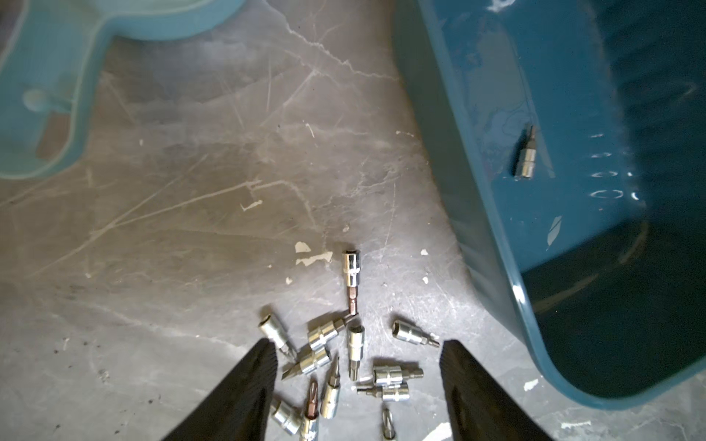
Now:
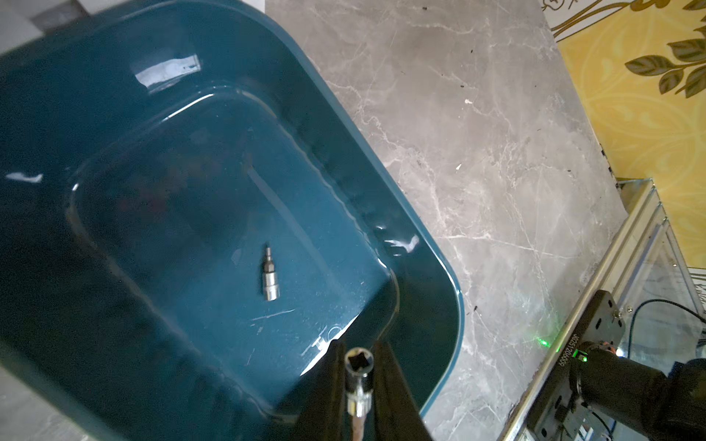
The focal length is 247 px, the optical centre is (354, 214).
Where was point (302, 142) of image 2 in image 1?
[601, 27]
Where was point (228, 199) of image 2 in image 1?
[510, 64]
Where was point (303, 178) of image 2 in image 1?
[583, 69]
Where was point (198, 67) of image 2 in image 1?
out of view
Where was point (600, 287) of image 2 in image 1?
out of view
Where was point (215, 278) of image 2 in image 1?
[477, 136]
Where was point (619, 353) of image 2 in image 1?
out of view
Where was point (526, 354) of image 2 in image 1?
out of view
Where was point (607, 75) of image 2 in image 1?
out of view
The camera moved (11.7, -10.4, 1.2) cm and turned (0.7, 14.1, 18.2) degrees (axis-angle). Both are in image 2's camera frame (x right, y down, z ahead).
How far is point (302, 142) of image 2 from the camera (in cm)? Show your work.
Same point in image 1: (601, 27)
Lens distortion: small, but non-square pixels can throw off triangulation
Estimated depth ≈ 18.6 cm
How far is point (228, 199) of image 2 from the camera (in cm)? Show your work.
Same point in image 1: (510, 64)
Lens distortion: small, but non-square pixels can throw off triangulation
Estimated depth ≈ 17.2 cm
